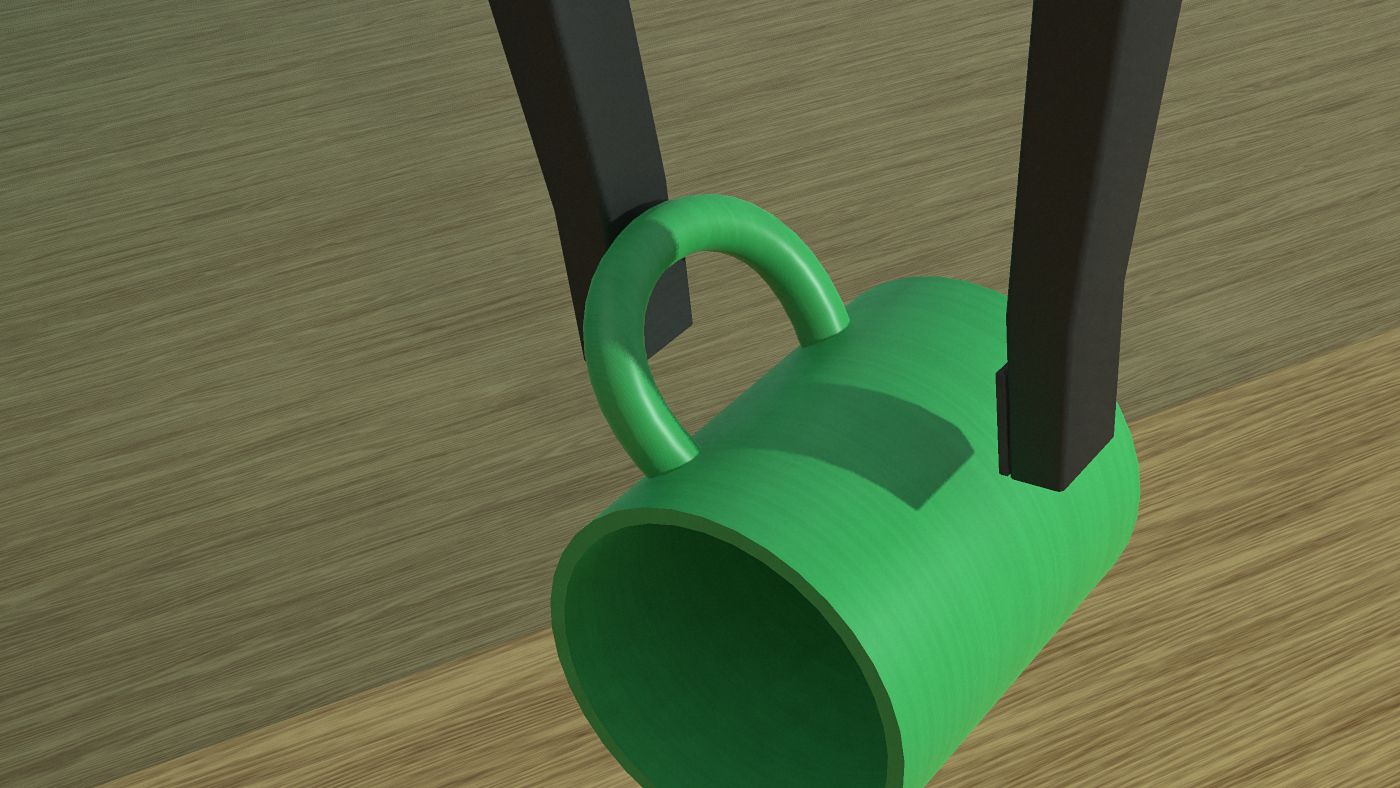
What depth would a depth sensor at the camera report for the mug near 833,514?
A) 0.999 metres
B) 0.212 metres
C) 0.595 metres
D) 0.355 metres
D)
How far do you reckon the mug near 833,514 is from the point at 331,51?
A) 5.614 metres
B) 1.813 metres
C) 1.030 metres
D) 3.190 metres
D)
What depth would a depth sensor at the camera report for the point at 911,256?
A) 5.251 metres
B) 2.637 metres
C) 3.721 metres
B)
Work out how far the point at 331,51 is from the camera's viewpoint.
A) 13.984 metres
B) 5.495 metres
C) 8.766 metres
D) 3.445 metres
D)
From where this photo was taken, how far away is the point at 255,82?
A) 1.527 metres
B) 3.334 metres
B)
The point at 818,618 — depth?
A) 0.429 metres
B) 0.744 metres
A)
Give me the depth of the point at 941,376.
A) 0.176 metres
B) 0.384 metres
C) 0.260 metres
B)
